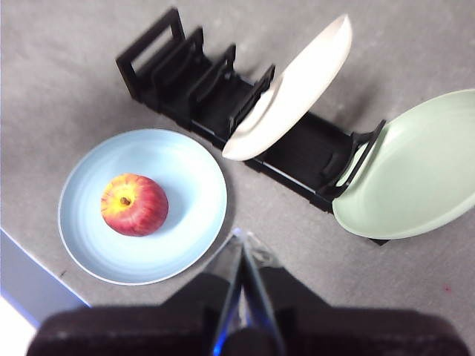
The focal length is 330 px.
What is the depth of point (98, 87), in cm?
50.3
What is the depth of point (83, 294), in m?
0.381
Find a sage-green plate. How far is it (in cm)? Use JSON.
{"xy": [413, 185], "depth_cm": 36.2}
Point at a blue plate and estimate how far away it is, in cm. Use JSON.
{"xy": [165, 156], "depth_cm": 44.8}
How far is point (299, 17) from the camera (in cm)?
57.6
